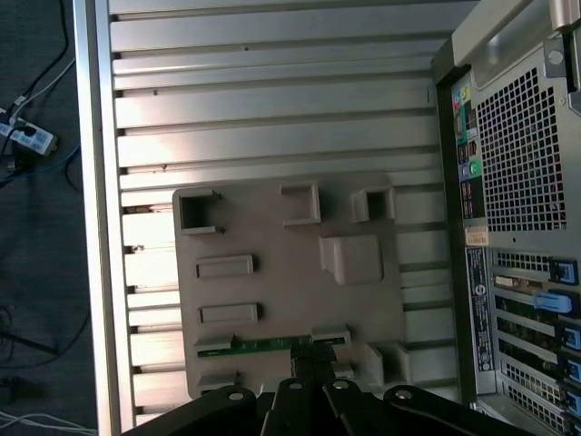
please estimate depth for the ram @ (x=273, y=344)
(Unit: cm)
34.1 cm
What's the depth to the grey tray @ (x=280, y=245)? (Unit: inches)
13.9 in
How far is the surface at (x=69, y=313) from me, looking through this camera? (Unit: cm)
115.9 cm
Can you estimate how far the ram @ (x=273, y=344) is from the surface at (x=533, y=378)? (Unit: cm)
22.0 cm
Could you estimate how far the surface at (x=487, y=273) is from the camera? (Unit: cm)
34.4 cm
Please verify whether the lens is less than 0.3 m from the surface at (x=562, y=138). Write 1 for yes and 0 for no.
1
